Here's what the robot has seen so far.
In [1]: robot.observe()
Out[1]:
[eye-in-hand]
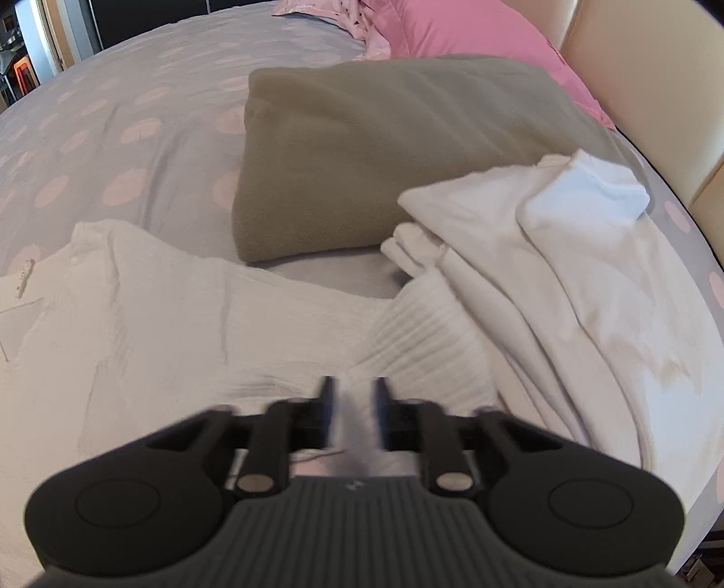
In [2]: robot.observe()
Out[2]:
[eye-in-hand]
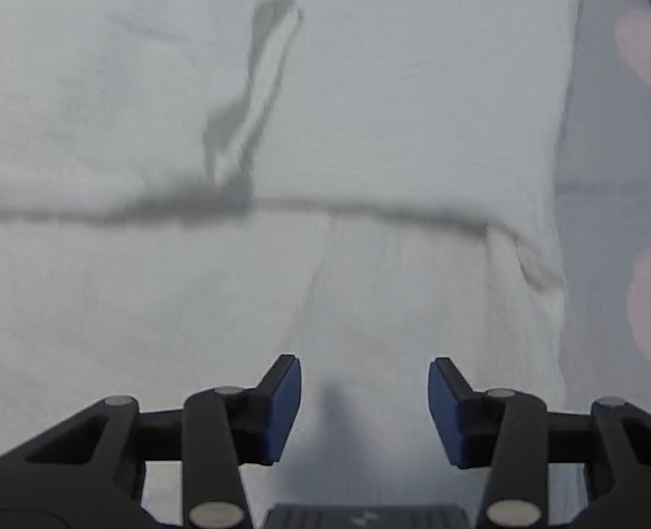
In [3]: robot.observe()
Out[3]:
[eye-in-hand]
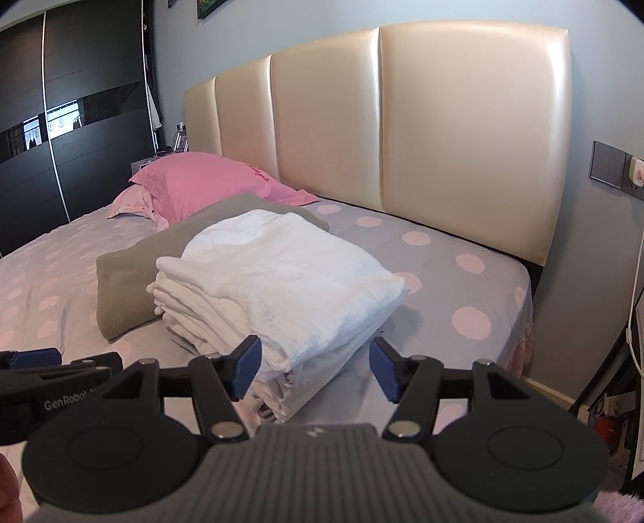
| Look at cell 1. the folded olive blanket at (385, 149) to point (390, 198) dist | 4.8cm |
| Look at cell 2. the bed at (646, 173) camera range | 20.8cm |
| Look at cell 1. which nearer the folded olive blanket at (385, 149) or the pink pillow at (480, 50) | the folded olive blanket |
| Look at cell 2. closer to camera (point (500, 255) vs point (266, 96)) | point (500, 255) |
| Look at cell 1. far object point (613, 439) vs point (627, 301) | point (627, 301) |
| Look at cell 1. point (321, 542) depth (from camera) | 4.2cm |
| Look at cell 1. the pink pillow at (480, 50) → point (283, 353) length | 51.6cm |
